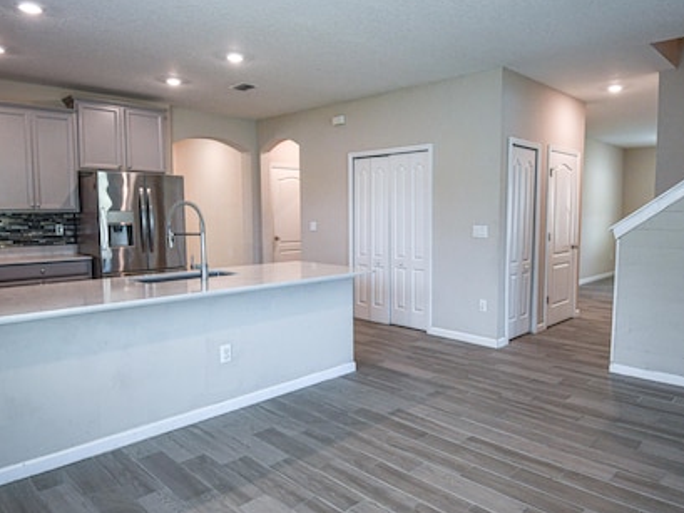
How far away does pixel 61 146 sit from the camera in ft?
18.0

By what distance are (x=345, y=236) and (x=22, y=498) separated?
4.38 m

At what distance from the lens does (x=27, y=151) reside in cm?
532

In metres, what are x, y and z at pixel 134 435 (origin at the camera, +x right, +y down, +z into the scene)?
(-1.21, 1.06, 3.11)

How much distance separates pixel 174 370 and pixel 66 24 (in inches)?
102

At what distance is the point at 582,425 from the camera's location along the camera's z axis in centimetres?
312

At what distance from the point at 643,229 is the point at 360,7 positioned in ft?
9.24

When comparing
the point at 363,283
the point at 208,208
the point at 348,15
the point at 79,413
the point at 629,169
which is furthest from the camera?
the point at 629,169

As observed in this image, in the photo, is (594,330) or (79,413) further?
(594,330)

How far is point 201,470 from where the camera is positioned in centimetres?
276

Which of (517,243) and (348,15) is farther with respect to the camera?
(517,243)

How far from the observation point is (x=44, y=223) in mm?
5755

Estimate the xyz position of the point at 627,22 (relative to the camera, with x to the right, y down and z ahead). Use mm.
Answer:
(2090, -1708, 3483)

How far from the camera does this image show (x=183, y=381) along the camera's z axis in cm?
332

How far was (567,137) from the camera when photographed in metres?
5.79

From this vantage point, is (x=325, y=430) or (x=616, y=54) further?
(x=616, y=54)

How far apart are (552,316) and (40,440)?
5.09 metres

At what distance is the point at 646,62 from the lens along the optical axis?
4395 millimetres

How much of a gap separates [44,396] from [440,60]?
12.9ft

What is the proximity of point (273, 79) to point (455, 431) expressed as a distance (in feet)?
12.7

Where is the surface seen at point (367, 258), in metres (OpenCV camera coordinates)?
(0.33, 0.02, 6.19)

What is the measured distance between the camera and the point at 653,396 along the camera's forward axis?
3.55 m

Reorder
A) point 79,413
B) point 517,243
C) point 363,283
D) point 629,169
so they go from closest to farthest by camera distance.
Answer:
point 79,413 → point 517,243 → point 363,283 → point 629,169
